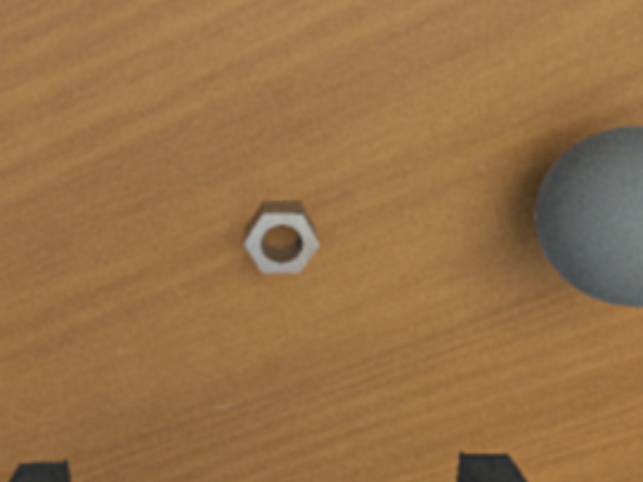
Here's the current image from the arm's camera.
Where is the nut left-right relative to the gripper fingers, and how far (cm)? Reply in plain English.
The side offset from the fingertips to the nut works out to 0.8 cm to the right.

The ball left of the gripper?
no

so is the spot at pixel (509, 383) left of the tool tip or what
no

Moving forward 10 cm along where it's aimed, does the hand stay short of the nut?
no

how far do the fingers have to go forward to get to the ball
Report lengths in cm. Reply in plain English.
Only counting the approach direction, the ball is forward of the fingertip plane by 3.7 cm.

what depth is the spot at pixel (509, 383) at
Report lengths in cm. Reply in plain English.
The spot at pixel (509, 383) has a depth from the camera of 19.9 cm.

